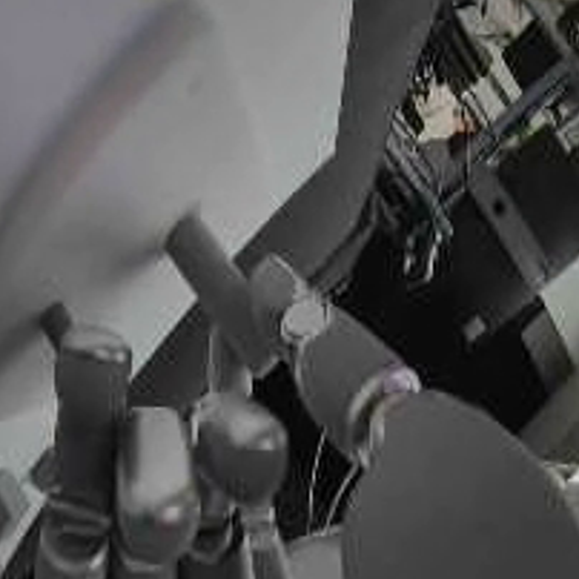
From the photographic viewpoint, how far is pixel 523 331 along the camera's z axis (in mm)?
3166

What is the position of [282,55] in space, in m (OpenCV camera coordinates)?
(-0.002, -0.055, 0.109)

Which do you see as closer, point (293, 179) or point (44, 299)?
point (44, 299)

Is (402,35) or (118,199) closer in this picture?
(118,199)

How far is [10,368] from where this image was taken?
9.8cm

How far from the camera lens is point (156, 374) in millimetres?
276

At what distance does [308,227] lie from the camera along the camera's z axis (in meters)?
0.340

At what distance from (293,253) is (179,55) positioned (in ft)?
0.978

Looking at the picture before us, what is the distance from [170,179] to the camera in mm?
110

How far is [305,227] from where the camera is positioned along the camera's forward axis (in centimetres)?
33.0

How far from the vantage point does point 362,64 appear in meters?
0.166

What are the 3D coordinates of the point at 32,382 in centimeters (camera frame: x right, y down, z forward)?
(-9.0, 2.1, 11.6)

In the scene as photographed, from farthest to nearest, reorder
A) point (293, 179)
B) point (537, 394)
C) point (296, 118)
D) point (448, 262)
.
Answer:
point (537, 394)
point (448, 262)
point (293, 179)
point (296, 118)

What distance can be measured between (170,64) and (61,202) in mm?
33

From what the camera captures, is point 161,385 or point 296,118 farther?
point 161,385

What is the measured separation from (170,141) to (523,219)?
108.1cm

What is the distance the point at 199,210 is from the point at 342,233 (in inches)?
16.82

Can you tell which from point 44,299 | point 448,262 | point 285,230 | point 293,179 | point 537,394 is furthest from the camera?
point 537,394

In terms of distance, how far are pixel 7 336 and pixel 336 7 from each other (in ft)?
0.390

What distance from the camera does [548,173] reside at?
919 mm

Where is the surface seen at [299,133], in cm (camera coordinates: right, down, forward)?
(0.4, -5.4, 16.3)

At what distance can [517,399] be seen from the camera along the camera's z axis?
3.122 metres

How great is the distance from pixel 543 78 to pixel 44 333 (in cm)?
120.5
